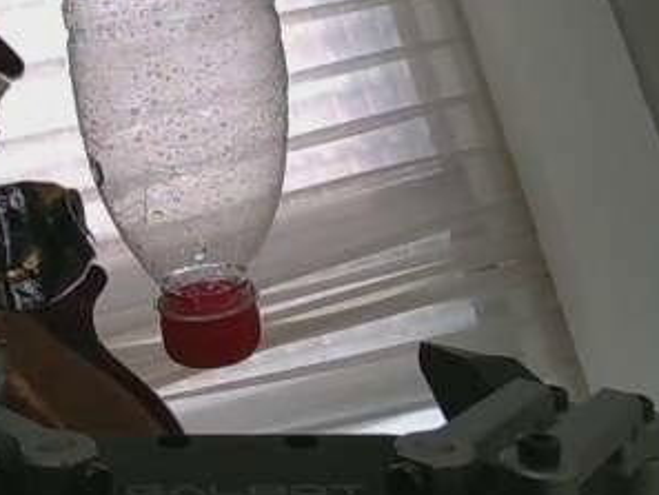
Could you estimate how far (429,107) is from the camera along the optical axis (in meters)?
2.11

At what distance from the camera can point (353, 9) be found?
207.9 centimetres

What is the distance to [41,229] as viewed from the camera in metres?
0.54

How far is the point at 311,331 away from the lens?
1974 mm

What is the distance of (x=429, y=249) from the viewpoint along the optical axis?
2076 mm

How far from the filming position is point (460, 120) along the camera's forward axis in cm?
212.0

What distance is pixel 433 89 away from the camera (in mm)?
2114

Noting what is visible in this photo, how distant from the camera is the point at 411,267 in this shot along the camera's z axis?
2.06 m

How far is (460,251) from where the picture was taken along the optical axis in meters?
2.09
